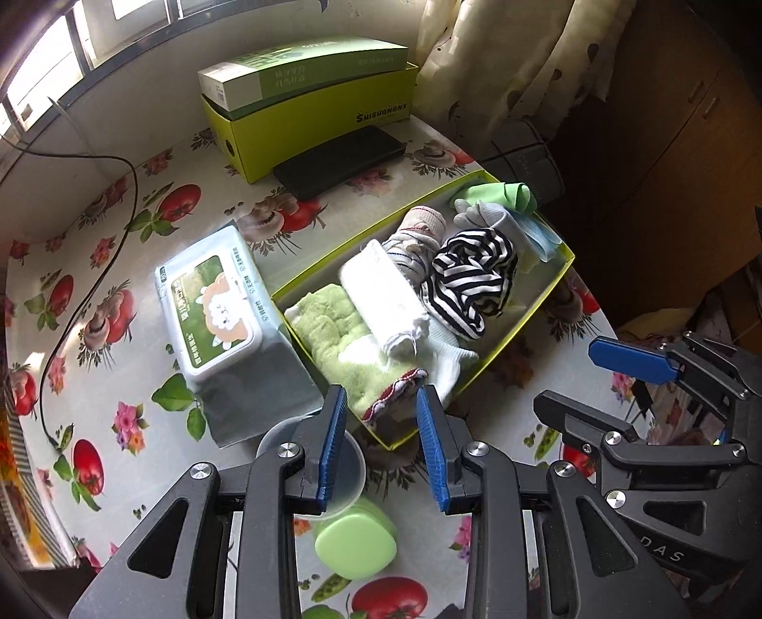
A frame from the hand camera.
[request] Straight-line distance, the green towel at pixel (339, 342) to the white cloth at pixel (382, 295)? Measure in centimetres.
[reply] Roughly 4.6 centimetres.
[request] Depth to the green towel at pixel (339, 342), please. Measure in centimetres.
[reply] Roughly 21.1 centimetres.
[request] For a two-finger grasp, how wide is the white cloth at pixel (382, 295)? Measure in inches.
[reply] Roughly 1.7 inches.
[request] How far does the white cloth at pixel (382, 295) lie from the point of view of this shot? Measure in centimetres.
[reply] Roughly 21.4 centimetres.
